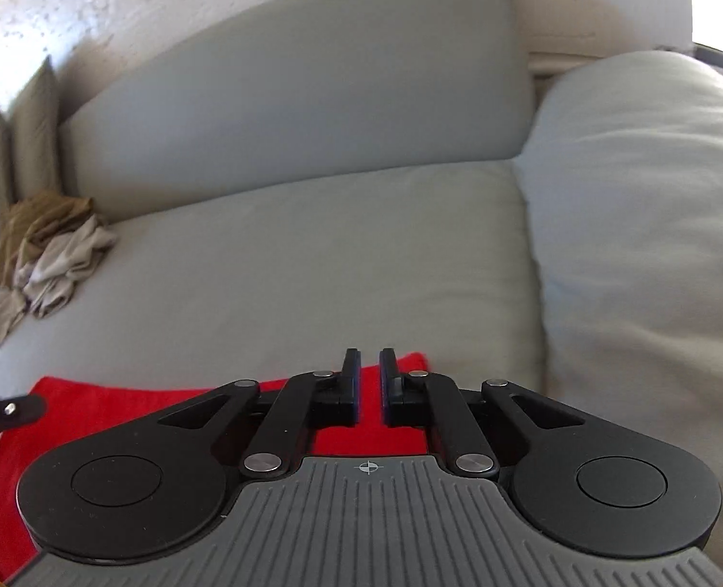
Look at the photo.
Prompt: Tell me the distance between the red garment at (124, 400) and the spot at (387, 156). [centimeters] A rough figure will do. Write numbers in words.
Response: Thirty-six centimetres

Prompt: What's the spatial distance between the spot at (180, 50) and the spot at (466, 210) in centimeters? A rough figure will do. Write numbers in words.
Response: Forty-eight centimetres

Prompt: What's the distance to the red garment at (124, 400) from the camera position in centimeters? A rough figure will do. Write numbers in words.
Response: Twenty-four centimetres

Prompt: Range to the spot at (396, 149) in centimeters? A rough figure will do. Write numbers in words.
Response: Thirty-eight centimetres

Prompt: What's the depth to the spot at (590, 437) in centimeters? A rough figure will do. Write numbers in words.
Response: Six centimetres

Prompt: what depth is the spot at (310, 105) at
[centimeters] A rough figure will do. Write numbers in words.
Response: Thirty-nine centimetres

